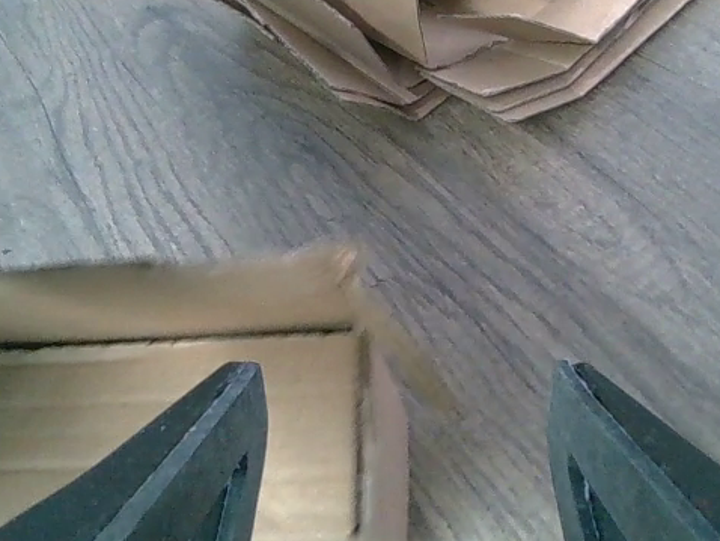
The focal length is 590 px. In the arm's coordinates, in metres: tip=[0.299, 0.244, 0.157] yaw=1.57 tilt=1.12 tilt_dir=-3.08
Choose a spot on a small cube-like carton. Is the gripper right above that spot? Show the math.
Small cube-like carton: pixel (45, 365)
Where the gripper would land: (459, 537)
Gap right in the picture ~ -0.104 m
Gap up in the picture ~ 0.027 m
Picture right, in the arm's axes = (cos(yaw), sin(yaw)) = (cos(1.57), sin(1.57)) = (0.001, 1.000)
Picture up, in the arm's axes = (-sin(yaw), cos(yaw)) = (-1.000, 0.001)
Move = gap right * picture right + gap up * picture up = -0.104 * (0.001, 1.000) + 0.027 * (-1.000, 0.001) = (-0.027, -0.104) m
Goal = tip + move = (0.299, 0.244) + (-0.027, -0.104) = (0.272, 0.140) m
Distance to move = sqrt((-0.027)**2 + (-0.104)**2) = 0.107 m
Lined up (within 0.02 m)? 0.107 >= 0.02, so no
